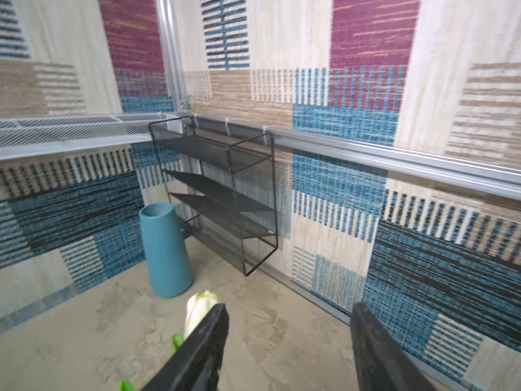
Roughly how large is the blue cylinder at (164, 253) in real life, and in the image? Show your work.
True size: about 22.1 cm
Opposite edges: (152, 204), (175, 295)
Size in the image = sqrt((175 - 152)^2 + (295 - 204)^2) = 94 px
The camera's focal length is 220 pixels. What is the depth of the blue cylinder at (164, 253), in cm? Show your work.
Depth = focal length * true size / size in the image = 220 * 22.1 / 94 = 51.7 cm
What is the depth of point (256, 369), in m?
0.42
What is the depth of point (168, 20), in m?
0.61
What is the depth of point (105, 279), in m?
0.66
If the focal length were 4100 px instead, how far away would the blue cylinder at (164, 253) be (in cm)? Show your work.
Depth = focal length * true size / size in the image = 4100 * 22.1 / 94 = 963.9 cm
